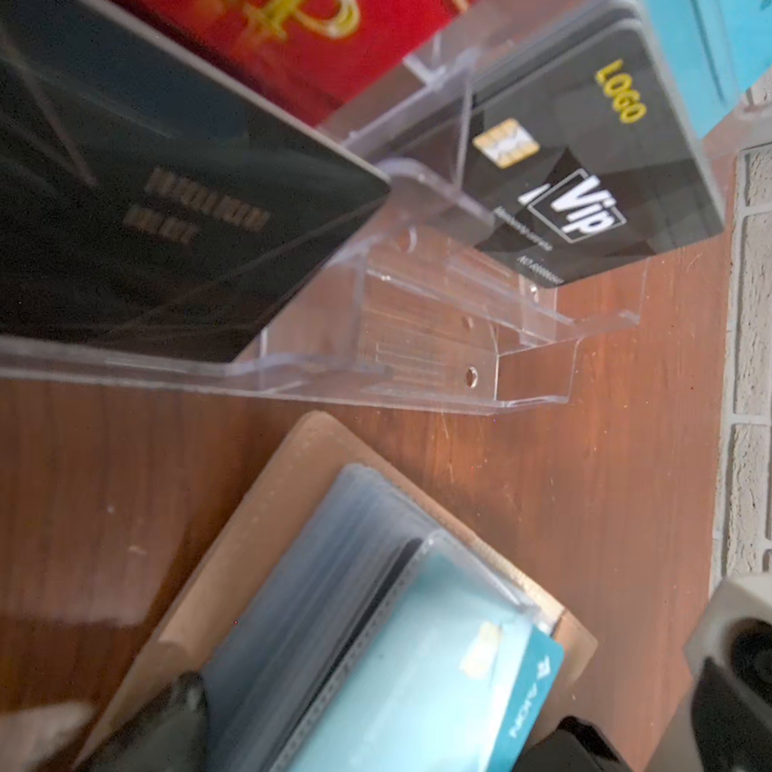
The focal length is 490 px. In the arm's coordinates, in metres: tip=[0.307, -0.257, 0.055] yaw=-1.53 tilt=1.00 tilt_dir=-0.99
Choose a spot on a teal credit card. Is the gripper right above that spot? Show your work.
Teal credit card: pixel (431, 698)
Spot straight below the gripper: (426, 686)
Offset right in the picture ≈ 0.002 m
Offset up in the picture ≈ -0.003 m
Picture right, in the arm's axes = (cos(yaw), sin(yaw)) = (cos(-1.53), sin(-1.53)) = (0.041, -0.999)
Picture up, in the arm's axes = (-sin(yaw), cos(yaw)) = (0.999, 0.041)
Move = offset right × picture right + offset up × picture up = 0.002 × (0.041, -0.999) + (-0.003) × (0.999, 0.041) = (-0.003, -0.002) m
New position = tip + move = (0.307, -0.257) + (-0.003, -0.002) = (0.304, -0.259) m
Distance to move = √((-0.003)² + (-0.002)²) = 0.004 m
Lined up (within 0.02 m)? 0.004 < 0.02, so yes
